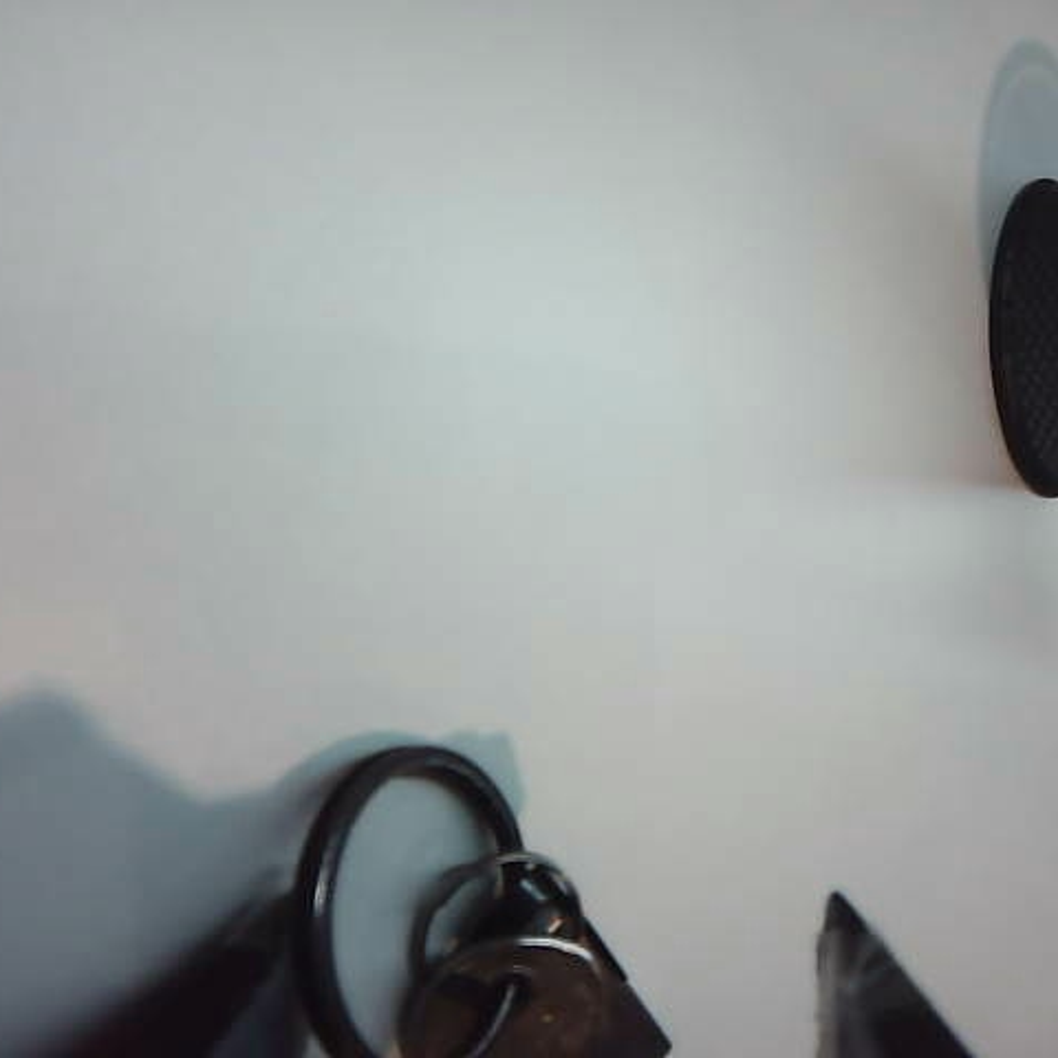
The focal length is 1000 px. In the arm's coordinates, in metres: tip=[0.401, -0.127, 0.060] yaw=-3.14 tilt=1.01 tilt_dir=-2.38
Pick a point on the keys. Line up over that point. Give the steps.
Keys: pixel (481, 970)
Going straight down, the gripper lands at: (390, 883)
Error right in the image: about 0.010 m
Error up in the image: about -0.011 m
Image right, in the arm's axes = (cos(yaw), sin(yaw)) = (cos(-3.14), sin(-3.14)) = (-1.000, -0.002)
Image up, in the arm's axes = (-sin(yaw), cos(yaw)) = (0.002, -1.000)
Move = error right * image right + error up * image up = 0.010 * (-1.000, -0.002) + (-0.011) * (0.002, -1.000) = (-0.010, 0.011) m
Goal = tip + move = (0.401, -0.127) + (-0.010, 0.011) = (0.391, -0.116) m
Length of the move = sqrt((-0.010)^2 + 0.011^2) = 0.015 m
Lined up to begin with (within 0.02 m)? 0.015 < 0.02, so yes
